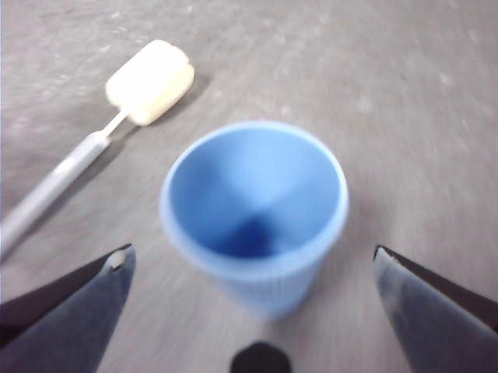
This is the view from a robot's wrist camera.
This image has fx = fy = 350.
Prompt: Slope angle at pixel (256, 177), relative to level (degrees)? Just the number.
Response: 80

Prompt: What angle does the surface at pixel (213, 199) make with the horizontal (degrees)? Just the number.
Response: 82

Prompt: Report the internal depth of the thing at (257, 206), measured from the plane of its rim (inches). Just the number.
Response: 3.8

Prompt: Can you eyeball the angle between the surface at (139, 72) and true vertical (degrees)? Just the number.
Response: 71

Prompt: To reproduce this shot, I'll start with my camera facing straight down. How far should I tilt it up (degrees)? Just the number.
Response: 37

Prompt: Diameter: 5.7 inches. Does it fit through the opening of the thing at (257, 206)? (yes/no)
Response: no

